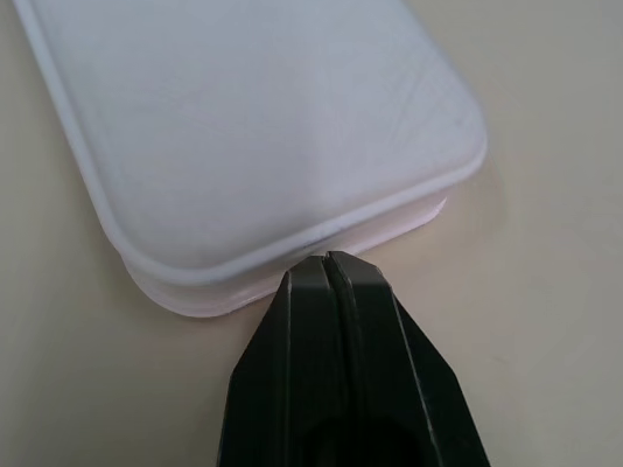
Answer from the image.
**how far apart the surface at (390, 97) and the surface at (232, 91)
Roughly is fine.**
4 cm.

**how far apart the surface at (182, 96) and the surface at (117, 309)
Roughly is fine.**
5 cm.

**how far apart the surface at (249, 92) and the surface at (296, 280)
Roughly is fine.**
5 cm.

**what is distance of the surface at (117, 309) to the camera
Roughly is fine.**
10 cm.

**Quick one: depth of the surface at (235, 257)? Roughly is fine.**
8 cm.

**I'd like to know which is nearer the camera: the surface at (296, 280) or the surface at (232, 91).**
The surface at (296, 280).

